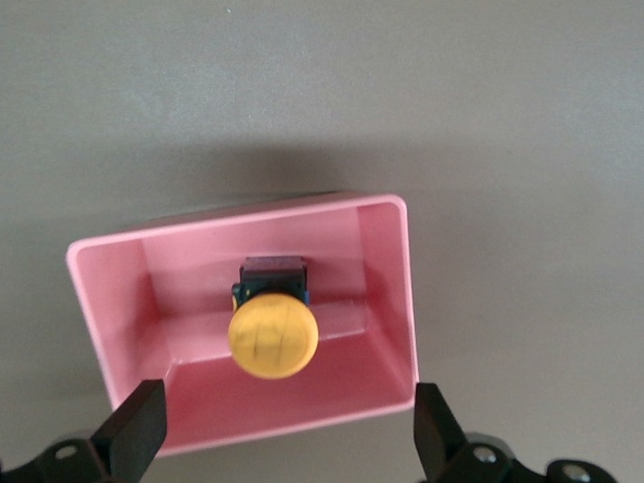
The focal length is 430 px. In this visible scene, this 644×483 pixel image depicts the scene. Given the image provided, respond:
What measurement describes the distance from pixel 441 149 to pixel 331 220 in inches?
3.07

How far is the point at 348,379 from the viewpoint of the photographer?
0.238 meters

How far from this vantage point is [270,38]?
226mm

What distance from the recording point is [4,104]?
21.7 centimetres

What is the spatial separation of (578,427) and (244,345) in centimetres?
28.5

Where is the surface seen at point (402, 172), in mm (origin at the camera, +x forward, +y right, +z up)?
(254, 48, 41)

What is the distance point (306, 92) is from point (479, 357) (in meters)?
0.209

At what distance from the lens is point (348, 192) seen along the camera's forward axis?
0.249 meters

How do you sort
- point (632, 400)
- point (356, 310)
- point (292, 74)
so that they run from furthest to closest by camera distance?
point (632, 400), point (356, 310), point (292, 74)

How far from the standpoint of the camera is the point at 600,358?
30.7 centimetres

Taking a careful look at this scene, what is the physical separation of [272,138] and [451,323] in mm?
167

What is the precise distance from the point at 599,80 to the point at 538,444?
259mm

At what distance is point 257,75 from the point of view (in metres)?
0.229

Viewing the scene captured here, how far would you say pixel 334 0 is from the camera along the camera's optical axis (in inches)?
8.86

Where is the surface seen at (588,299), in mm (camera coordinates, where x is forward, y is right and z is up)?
(293, 185, -40)

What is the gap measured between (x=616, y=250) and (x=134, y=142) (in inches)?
12.35

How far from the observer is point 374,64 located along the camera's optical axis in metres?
0.236

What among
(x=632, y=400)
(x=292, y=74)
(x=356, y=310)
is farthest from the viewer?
(x=632, y=400)

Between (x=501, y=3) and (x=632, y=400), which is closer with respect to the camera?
(x=501, y=3)

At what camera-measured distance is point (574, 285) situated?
289 millimetres

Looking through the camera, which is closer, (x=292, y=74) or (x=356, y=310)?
(x=292, y=74)

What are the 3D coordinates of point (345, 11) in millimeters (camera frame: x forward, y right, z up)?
(227, 12, 124)

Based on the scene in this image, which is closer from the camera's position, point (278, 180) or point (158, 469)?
point (278, 180)
